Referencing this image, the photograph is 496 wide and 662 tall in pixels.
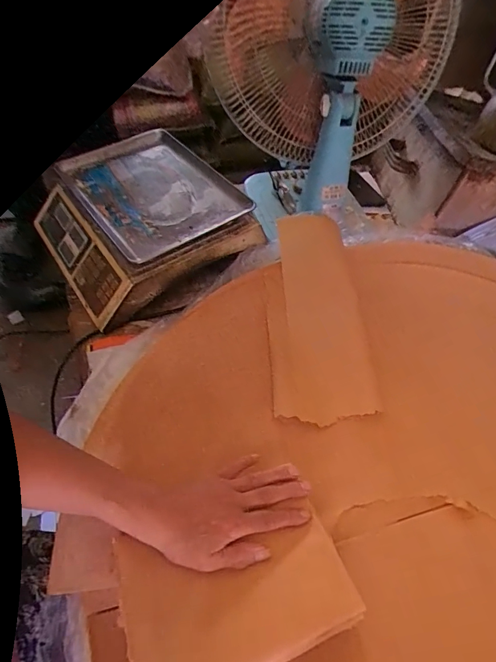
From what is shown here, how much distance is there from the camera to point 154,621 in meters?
0.346

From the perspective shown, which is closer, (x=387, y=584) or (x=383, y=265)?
(x=387, y=584)

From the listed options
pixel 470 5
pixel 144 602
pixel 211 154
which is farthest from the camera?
pixel 470 5

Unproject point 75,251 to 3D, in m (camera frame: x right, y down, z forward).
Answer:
(-0.301, -0.138, 0.693)

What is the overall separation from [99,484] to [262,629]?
0.649ft

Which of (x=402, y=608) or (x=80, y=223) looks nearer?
(x=402, y=608)

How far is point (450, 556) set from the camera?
449 mm

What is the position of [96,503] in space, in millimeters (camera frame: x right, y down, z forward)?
(-145, 165, 379)

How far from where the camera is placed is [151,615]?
348mm

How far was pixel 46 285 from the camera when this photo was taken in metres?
1.132

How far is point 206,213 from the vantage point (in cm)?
65.1

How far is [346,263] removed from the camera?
27.41 inches

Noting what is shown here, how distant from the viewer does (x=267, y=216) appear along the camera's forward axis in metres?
0.811

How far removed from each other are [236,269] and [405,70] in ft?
1.506

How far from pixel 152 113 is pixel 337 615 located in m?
1.525

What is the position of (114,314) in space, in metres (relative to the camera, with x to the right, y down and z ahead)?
(-0.211, -0.027, 0.626)

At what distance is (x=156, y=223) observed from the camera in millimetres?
646

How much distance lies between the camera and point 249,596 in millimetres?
360

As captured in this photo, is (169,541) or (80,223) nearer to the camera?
(169,541)

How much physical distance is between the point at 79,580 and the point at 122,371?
24.9 centimetres

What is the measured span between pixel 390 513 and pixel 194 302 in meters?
0.407

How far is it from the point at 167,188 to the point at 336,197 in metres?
0.303

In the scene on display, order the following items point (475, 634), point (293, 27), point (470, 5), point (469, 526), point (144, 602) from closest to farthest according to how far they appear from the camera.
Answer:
1. point (144, 602)
2. point (475, 634)
3. point (469, 526)
4. point (293, 27)
5. point (470, 5)
